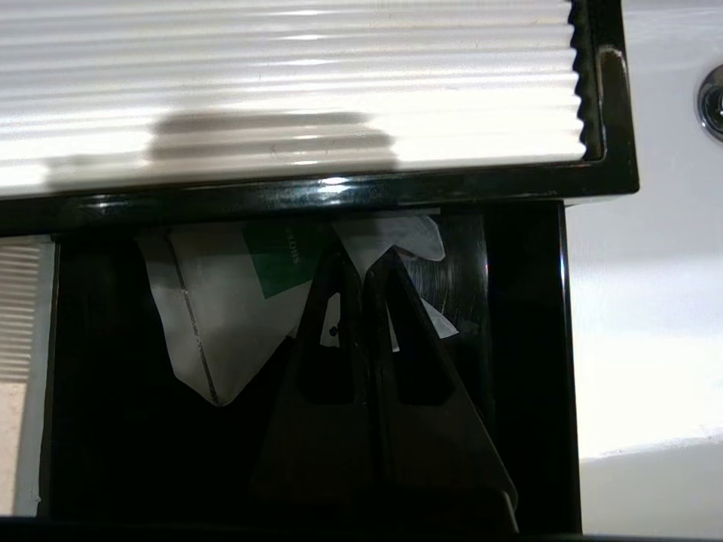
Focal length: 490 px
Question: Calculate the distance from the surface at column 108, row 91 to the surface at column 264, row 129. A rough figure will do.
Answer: ~3 cm

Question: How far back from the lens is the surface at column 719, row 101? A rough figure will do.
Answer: ~34 cm

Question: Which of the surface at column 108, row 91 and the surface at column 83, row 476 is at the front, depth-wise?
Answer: the surface at column 108, row 91

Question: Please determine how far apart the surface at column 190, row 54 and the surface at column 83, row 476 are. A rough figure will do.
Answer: ~13 cm

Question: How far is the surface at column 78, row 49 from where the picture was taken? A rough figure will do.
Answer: ~9 cm

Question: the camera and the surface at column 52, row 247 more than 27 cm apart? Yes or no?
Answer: no

